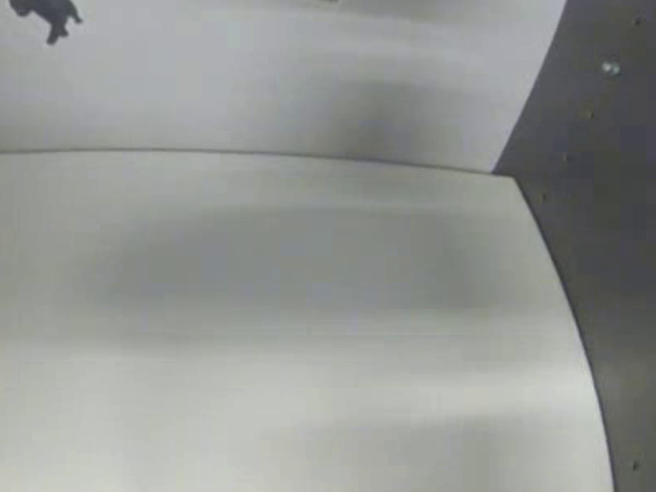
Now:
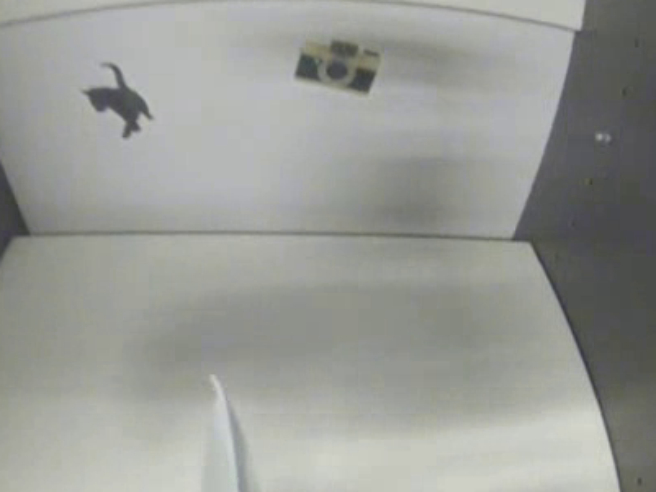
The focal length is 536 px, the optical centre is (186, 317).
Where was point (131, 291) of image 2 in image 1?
[55, 218]
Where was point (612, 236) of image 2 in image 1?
[613, 178]
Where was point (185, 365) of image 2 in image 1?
[121, 303]
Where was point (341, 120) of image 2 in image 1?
[305, 27]
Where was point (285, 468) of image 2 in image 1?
[230, 425]
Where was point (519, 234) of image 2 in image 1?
[501, 168]
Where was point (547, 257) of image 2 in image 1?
[533, 196]
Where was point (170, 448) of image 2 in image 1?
[103, 399]
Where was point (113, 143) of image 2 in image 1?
[38, 50]
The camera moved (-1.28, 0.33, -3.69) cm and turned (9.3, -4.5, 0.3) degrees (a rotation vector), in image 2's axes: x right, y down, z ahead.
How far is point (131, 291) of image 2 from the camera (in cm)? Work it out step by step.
In image 1: (55, 218)
Lens distortion: too large to triangulate
Depth by eye ≈ 29.2 cm
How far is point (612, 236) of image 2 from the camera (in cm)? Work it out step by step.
In image 1: (613, 178)
Lens distortion: too large to triangulate
Depth by eye ≈ 20.1 cm
